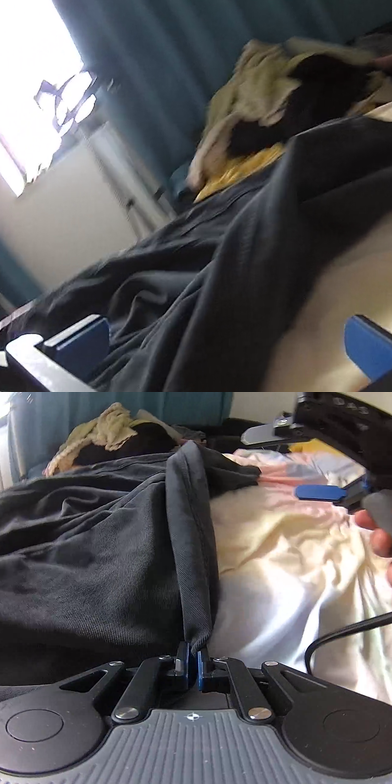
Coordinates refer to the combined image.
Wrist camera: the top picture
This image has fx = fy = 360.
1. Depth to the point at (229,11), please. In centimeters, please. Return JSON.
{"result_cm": 138.1}
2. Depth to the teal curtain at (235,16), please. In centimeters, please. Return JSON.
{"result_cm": 138.6}
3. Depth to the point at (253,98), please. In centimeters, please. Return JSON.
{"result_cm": 116.9}
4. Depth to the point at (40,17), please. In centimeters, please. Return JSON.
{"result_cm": 151.2}
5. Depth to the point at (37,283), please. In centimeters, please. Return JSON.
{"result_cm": 190.9}
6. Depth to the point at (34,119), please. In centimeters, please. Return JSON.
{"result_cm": 173.8}
